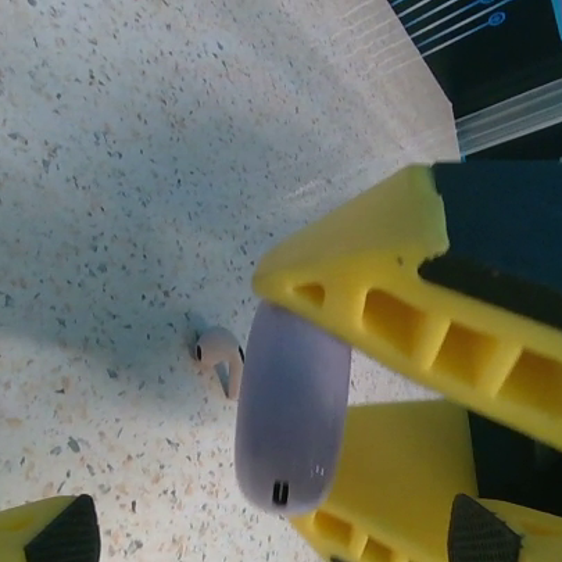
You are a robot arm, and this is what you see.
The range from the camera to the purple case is 10 cm.
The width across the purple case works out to 2 cm.
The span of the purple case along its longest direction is 4 cm.
